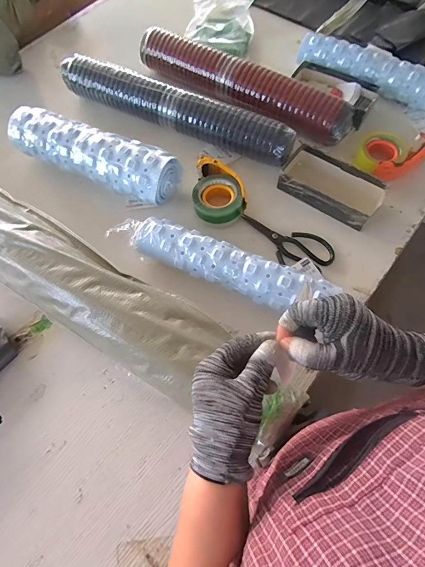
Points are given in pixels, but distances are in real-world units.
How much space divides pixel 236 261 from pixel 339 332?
321 mm

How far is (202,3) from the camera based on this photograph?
1.063 meters

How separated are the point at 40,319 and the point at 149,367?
280 millimetres

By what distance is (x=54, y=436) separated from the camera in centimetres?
55.7

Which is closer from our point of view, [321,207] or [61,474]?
[61,474]

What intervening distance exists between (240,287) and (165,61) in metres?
0.691

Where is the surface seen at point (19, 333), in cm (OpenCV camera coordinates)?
(-37.6, 9.8, 63.3)

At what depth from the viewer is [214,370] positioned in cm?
30.9

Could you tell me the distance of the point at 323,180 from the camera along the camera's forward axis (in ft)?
2.609

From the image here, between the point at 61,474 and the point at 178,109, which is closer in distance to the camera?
the point at 61,474

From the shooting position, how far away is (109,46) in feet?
3.778

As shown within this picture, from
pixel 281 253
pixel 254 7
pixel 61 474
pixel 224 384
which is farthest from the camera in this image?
pixel 254 7

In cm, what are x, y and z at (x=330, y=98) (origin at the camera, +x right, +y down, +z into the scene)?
(28.1, -43.9, 77.2)

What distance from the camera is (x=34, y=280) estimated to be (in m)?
0.575

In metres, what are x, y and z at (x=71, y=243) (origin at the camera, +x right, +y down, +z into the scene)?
(-0.270, -0.076, 0.624)

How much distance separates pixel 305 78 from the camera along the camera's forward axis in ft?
2.984

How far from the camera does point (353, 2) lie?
1.073 m

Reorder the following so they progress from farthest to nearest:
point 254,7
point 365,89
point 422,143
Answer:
1. point 254,7
2. point 365,89
3. point 422,143

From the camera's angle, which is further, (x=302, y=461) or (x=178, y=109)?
(x=178, y=109)

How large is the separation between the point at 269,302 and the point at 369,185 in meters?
0.375

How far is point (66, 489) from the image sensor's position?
20.52 inches

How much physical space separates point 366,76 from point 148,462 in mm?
1030

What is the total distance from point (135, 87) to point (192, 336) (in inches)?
25.44
